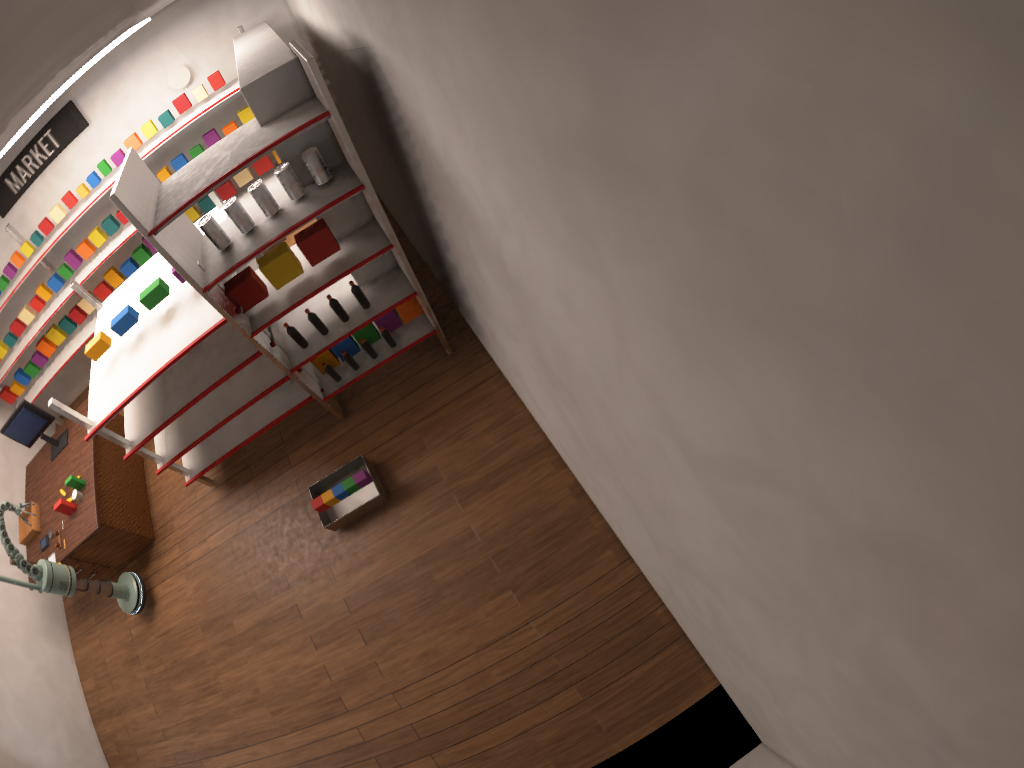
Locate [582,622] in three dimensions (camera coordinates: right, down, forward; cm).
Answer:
(48.9, 165.5, 275.1)

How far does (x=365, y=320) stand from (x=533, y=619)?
2.43 meters

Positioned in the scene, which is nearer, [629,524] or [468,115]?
[468,115]

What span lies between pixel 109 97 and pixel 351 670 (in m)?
5.90

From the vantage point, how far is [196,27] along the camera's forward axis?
8.509ft

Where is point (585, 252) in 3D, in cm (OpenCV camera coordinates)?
(18.1, -32.4, 105.1)

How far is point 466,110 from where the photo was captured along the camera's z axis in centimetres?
114.9

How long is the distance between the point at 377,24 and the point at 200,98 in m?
3.24

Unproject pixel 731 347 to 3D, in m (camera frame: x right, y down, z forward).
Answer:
(0.390, -0.065, 0.721)

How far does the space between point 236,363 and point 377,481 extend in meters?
1.42

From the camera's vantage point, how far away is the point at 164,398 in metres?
2.76

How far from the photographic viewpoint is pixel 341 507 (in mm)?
3351

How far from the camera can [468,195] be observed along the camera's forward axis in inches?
65.37

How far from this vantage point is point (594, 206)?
87.9cm

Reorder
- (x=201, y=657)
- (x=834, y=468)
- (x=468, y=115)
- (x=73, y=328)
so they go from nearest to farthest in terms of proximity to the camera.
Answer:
(x=834, y=468)
(x=468, y=115)
(x=201, y=657)
(x=73, y=328)

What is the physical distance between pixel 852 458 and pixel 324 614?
11.763 feet

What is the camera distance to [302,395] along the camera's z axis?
3461 mm

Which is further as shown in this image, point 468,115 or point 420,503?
point 420,503

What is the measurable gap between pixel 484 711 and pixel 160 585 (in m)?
3.44

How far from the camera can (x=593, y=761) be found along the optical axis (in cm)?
226.1

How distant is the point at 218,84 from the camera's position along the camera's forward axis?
2917 mm

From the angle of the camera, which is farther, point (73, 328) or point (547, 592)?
point (73, 328)

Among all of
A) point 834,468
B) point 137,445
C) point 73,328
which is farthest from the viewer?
point 73,328
